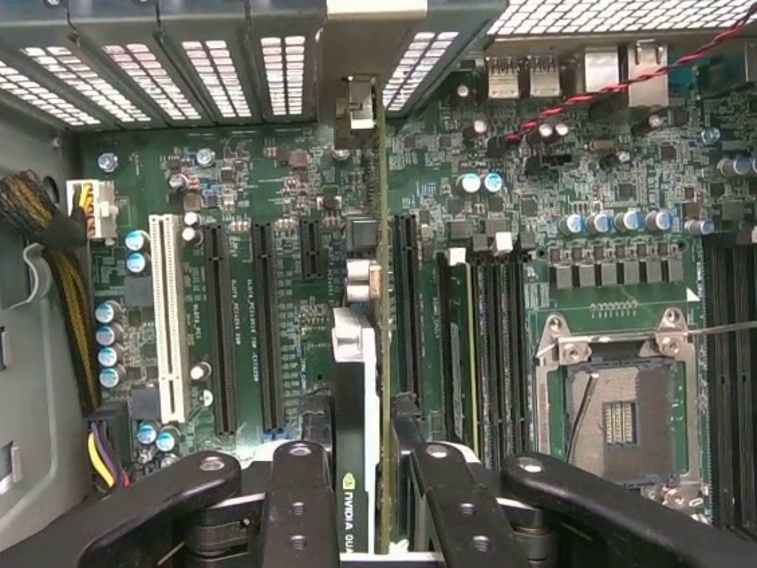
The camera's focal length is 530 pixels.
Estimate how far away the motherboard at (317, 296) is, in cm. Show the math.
Real size ≈ 28.3 cm
Edge pixels: (94, 296), (726, 296)
Apparent size = 726 - 94 = 632 px
Depth = focal length · real size / apparent size = 530 · 28.3 / 632 = 23.7 cm
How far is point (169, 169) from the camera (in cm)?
22.7
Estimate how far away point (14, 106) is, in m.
0.176
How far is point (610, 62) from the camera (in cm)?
20.8
